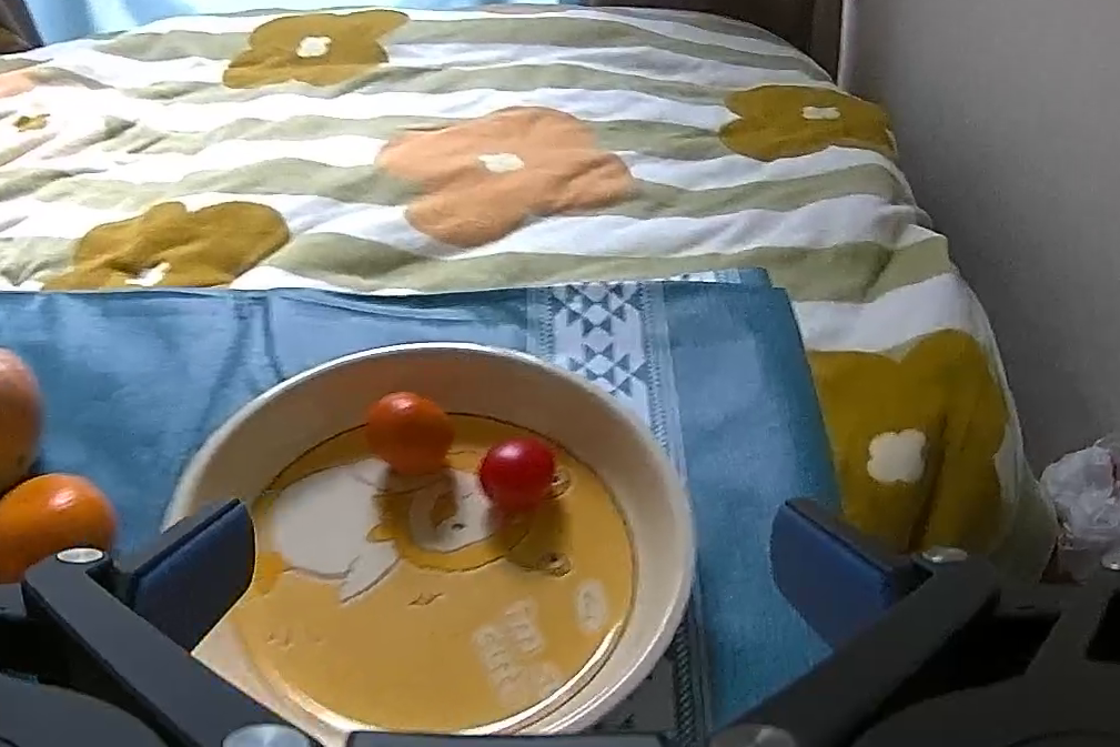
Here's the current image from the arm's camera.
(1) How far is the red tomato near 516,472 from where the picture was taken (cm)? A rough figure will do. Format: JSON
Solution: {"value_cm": 33}
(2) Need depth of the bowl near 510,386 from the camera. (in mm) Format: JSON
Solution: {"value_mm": 376}
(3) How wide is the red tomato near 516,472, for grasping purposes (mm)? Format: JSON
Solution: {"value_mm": 31}
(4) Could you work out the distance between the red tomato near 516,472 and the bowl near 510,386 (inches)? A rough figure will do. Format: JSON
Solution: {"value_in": 2}
